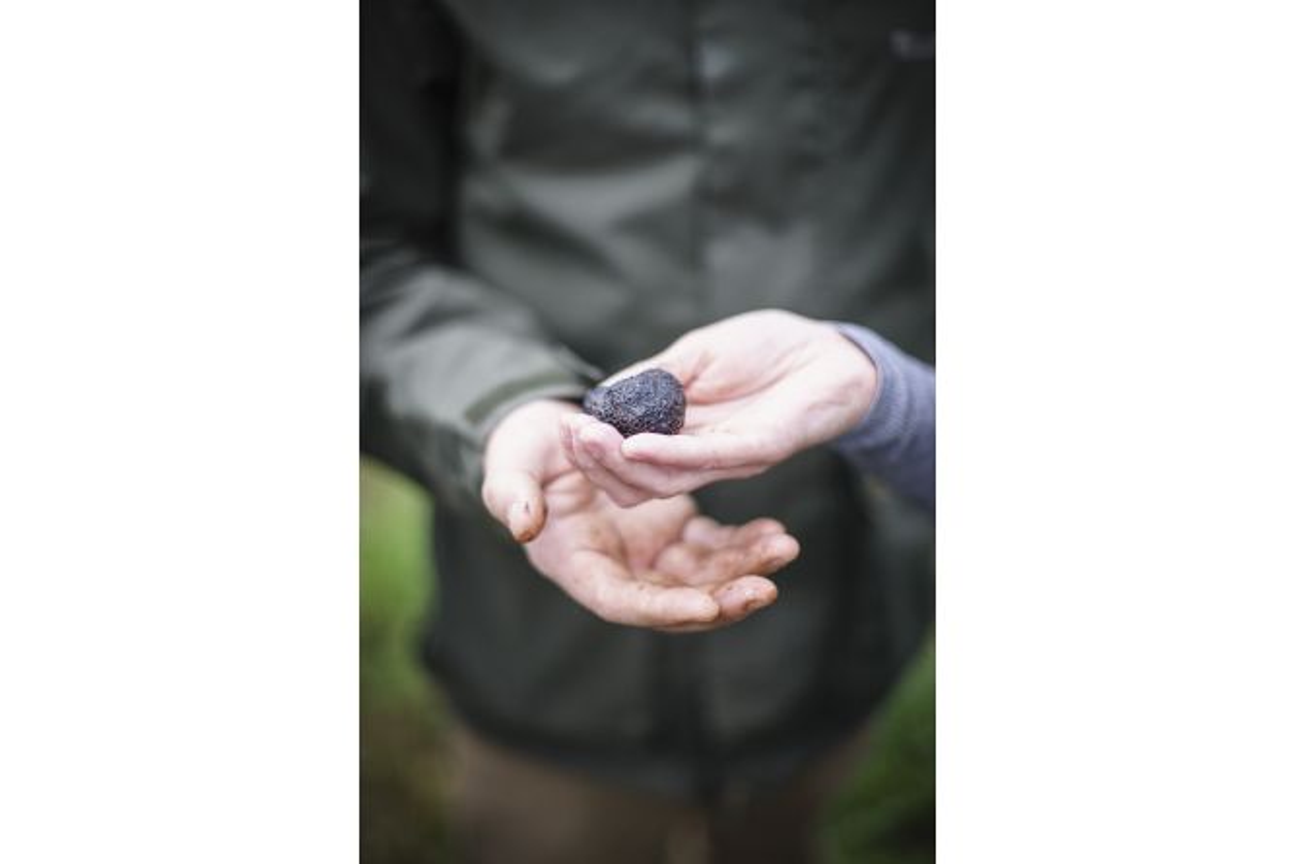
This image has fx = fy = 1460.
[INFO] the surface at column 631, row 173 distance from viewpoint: 82.5 cm
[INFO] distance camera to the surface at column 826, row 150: 82.5 cm
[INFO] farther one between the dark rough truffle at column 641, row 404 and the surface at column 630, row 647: The surface at column 630, row 647
